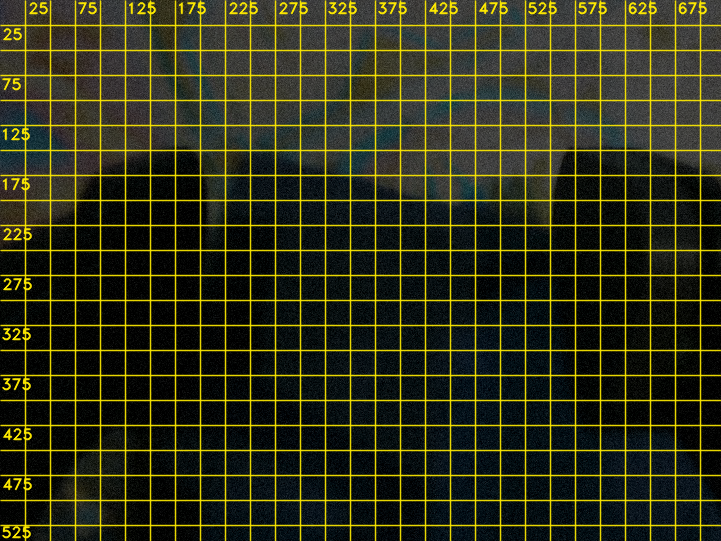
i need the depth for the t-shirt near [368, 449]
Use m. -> 0.119
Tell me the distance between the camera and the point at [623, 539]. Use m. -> 0.118
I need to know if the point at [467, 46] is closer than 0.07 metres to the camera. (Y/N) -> N
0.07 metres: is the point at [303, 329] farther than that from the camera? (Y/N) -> Y
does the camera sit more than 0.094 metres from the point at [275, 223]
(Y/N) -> Y
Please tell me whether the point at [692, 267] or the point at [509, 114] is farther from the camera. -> point at [509, 114]
